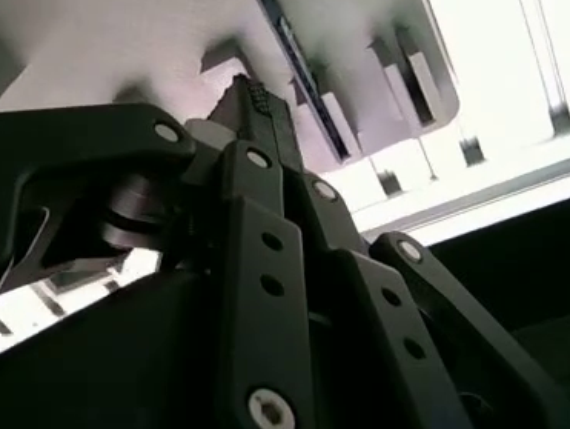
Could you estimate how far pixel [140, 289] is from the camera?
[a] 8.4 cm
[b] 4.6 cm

[a] 8.4 cm

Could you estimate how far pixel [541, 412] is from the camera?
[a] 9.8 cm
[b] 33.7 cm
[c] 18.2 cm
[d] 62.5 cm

[a] 9.8 cm

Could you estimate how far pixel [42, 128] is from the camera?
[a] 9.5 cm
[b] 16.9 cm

[a] 9.5 cm

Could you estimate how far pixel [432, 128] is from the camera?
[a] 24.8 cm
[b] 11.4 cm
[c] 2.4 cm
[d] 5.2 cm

[a] 24.8 cm

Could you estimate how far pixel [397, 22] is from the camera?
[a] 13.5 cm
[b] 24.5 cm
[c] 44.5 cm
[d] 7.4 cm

[b] 24.5 cm

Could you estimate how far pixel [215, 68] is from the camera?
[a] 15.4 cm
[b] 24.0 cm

[b] 24.0 cm

